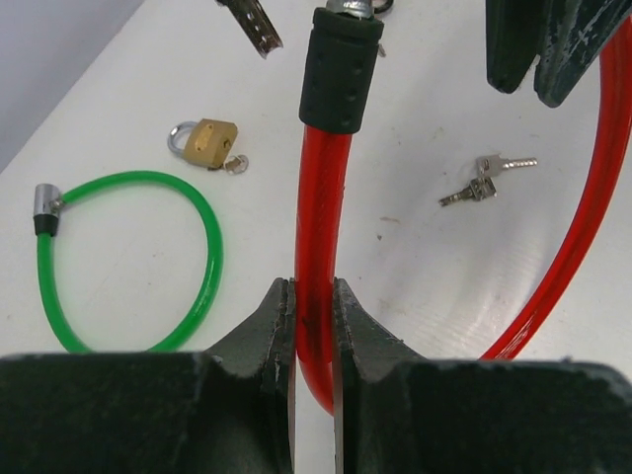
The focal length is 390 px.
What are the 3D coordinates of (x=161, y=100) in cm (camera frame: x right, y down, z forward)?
(-17.8, -16.1, 44.0)

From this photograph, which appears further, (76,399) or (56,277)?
(56,277)

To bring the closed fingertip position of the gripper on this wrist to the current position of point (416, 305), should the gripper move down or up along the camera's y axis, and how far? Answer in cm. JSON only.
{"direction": "down", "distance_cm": 2.8}

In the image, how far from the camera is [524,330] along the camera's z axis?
0.232 meters

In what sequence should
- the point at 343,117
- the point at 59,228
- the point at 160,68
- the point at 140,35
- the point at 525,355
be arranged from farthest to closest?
the point at 140,35, the point at 160,68, the point at 59,228, the point at 525,355, the point at 343,117

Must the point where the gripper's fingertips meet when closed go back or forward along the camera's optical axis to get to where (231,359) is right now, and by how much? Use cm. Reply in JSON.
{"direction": "back", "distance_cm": 7.6}

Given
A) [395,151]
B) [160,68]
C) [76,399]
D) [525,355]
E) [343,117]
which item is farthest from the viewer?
[160,68]

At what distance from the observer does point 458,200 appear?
0.959 feet

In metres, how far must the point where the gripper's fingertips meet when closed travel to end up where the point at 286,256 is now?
0.172

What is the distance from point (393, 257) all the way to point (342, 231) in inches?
1.85

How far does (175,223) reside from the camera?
0.367 m

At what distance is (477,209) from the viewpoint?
0.287m

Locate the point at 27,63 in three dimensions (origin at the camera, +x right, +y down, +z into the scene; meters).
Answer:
(-0.362, -0.222, 0.479)

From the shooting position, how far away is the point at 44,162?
46.2 cm

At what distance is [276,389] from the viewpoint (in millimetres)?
83

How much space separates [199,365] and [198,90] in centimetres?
44.3

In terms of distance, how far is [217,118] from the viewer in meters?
0.402

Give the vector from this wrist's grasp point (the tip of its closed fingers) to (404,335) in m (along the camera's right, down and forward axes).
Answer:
(0.061, 0.048, 0.121)

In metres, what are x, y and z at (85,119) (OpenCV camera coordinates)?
(-0.283, -0.148, 0.469)

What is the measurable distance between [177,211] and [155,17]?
31.0cm

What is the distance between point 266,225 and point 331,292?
219 mm

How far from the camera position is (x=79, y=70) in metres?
0.518

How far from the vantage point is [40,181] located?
1.482 ft

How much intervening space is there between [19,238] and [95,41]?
11.35 inches

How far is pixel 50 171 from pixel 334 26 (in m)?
0.486

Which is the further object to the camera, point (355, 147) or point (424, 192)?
point (355, 147)

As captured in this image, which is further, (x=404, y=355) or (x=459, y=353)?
(x=459, y=353)
